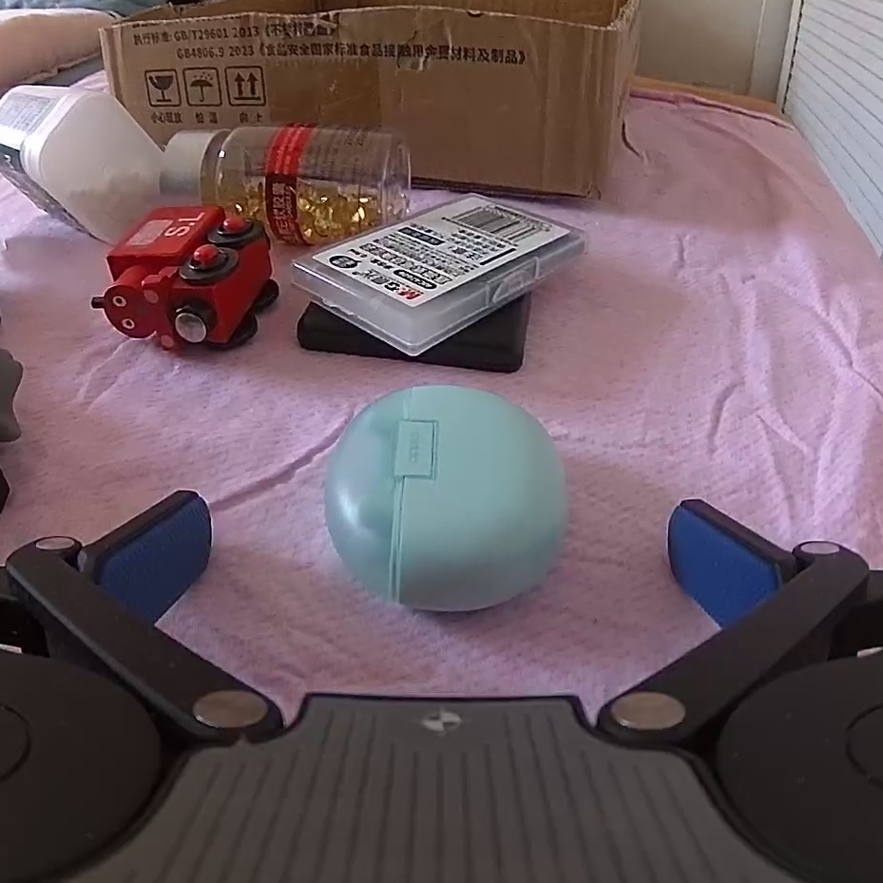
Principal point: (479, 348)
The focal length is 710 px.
Q1. Where would the red toy train be in the camera's coordinate system (x right, y down, z forward)? Give x, y, z in cm.
A1. (-7.3, -1.7, 19.6)

Q2. where is the capsule bottle relative to the camera? answer as x, y, z in cm, using x right, y down, z forward.
A2. (-4.5, -5.5, 24.1)

